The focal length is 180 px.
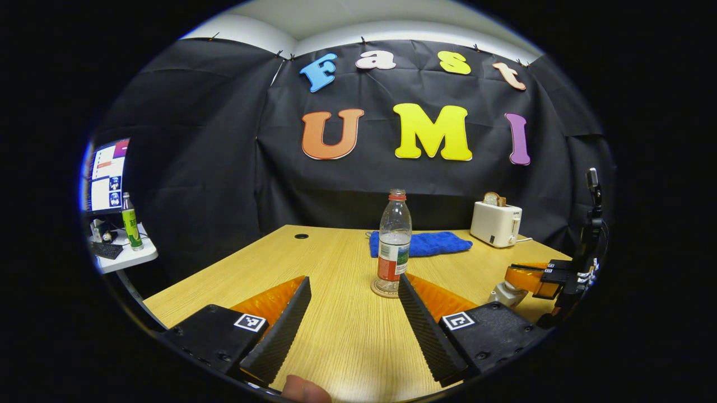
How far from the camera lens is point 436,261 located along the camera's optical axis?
412 mm

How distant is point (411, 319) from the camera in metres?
0.095

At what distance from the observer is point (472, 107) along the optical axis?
0.574 m

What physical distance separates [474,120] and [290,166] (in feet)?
2.857

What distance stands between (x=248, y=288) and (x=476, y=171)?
0.864m

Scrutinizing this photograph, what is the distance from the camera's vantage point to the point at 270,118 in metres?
0.727

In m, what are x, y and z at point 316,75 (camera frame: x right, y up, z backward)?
(-0.228, 0.812, -0.719)

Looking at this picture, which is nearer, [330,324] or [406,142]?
[330,324]

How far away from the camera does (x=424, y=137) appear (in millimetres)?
637

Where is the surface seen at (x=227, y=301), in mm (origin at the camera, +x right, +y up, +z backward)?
(-233, -199, -204)

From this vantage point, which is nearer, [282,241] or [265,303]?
[265,303]

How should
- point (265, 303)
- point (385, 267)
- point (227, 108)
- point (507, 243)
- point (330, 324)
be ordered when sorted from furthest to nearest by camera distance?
point (227, 108) > point (507, 243) > point (385, 267) > point (330, 324) > point (265, 303)

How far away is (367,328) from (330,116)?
2.797 ft

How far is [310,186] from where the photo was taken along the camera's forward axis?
733 mm

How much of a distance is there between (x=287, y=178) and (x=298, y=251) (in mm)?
419

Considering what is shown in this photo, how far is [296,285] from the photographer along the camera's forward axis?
121 millimetres

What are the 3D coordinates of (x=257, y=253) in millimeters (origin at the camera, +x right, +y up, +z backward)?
(-284, -160, -431)

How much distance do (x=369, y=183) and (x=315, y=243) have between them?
13.03 inches

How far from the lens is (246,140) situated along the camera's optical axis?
0.670m

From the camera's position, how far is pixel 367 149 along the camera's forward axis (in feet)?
2.266

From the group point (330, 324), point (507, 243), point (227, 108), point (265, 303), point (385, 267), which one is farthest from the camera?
point (227, 108)

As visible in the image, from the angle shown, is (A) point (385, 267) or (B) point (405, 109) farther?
(B) point (405, 109)

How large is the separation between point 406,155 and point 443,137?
191 millimetres
